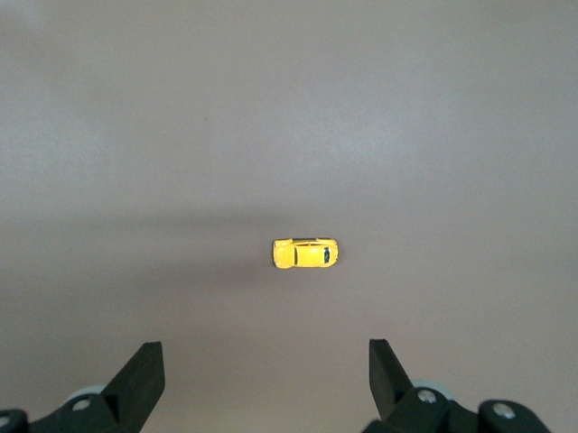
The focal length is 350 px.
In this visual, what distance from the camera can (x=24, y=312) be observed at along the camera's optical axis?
613 mm

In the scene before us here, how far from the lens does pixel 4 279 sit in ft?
1.99

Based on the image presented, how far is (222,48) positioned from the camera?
548 mm

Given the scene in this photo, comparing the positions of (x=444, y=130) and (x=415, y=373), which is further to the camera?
(x=415, y=373)

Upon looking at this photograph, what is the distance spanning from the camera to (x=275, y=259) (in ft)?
1.88

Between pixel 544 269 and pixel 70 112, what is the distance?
0.83m

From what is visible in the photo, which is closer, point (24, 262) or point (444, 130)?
point (444, 130)

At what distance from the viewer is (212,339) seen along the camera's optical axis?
61.5cm

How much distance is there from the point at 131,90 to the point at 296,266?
0.40 metres

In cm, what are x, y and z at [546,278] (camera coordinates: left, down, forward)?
(-43.4, 10.3, 58.7)

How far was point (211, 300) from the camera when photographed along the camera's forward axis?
60.6 cm

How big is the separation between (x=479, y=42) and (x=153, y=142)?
54.0 cm

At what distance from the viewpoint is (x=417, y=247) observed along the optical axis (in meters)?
0.59

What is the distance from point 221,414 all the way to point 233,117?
52.8 centimetres

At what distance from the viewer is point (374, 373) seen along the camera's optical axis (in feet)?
0.49

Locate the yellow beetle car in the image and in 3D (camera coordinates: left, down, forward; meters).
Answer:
[305,254], at (-0.023, 0.059, 0.560)

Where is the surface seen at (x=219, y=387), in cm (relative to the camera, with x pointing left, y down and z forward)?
(12.8, 30.6, 62.7)
